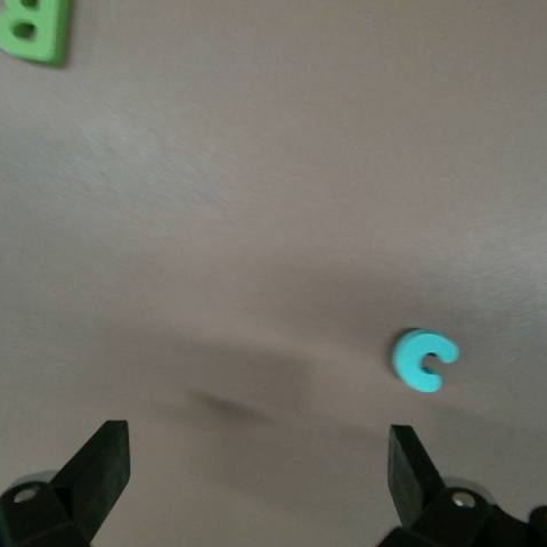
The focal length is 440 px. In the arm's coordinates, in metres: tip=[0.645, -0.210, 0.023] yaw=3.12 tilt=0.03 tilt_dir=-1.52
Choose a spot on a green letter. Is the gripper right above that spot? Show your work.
Green letter: at (31, 27)
Where the gripper would land: (263, 419)
Offset right in the image: about -0.092 m
Offset up in the image: about 0.164 m
Image right, in the arm's axes = (cos(yaw), sin(yaw)) = (cos(3.12), sin(3.12)) = (-1.000, 0.022)
Image up, in the arm's axes = (-sin(yaw), cos(yaw)) = (-0.022, -1.000)
Move = offset right * image right + offset up * image up = -0.092 * (-1.000, 0.022) + 0.164 * (-0.022, -1.000) = (0.088, -0.166) m
Goal = tip + move = (0.645, -0.210) + (0.088, -0.166) = (0.733, -0.376) m
Length of the move = sqrt(0.088^2 + (-0.166)^2) = 0.188 m
Lined up (within 0.02 m)? 0.188 >= 0.02, so no
